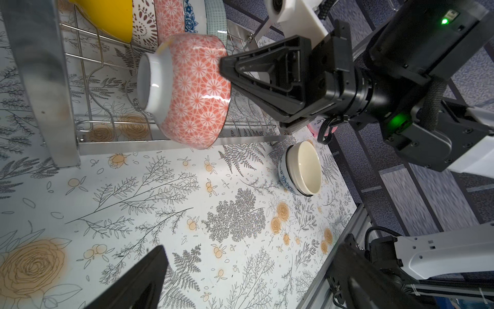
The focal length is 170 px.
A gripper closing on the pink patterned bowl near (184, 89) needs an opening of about 0.09 meters.
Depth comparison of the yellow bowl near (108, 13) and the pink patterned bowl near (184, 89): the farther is the yellow bowl.
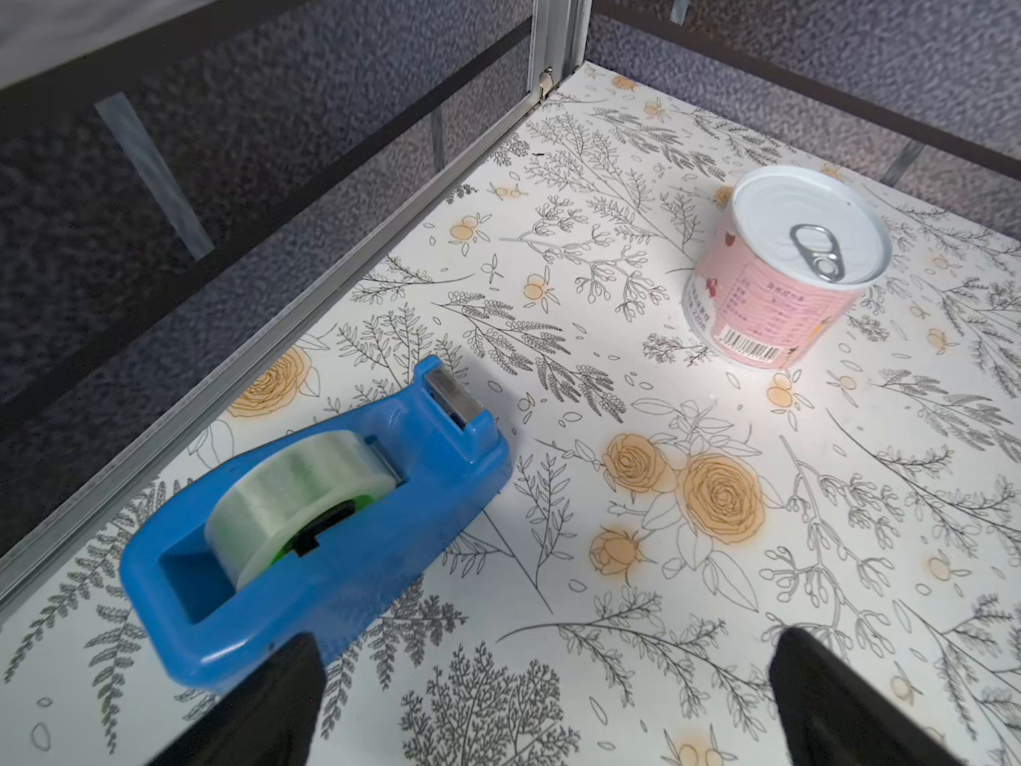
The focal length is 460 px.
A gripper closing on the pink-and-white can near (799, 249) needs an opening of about 0.07 meters.
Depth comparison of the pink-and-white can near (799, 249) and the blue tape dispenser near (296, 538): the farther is the pink-and-white can.
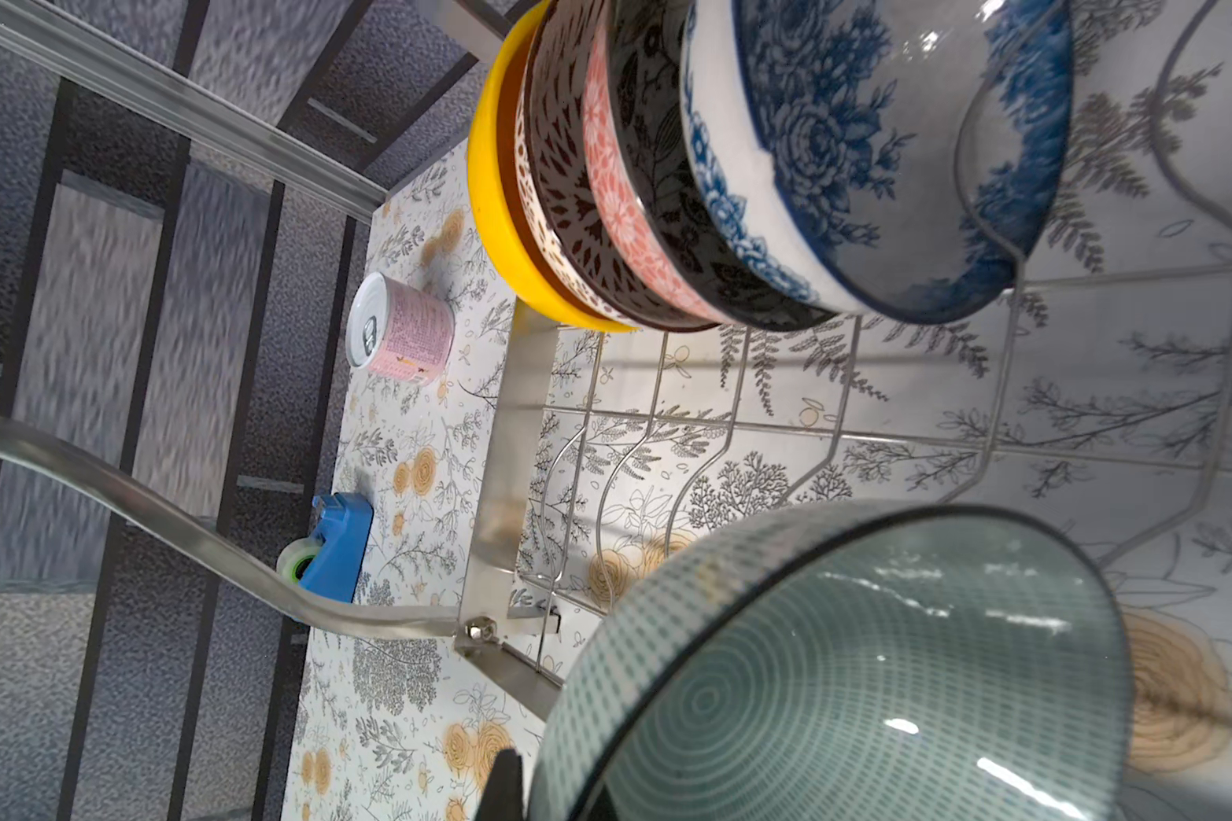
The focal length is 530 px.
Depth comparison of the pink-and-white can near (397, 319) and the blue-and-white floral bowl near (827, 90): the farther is the pink-and-white can.
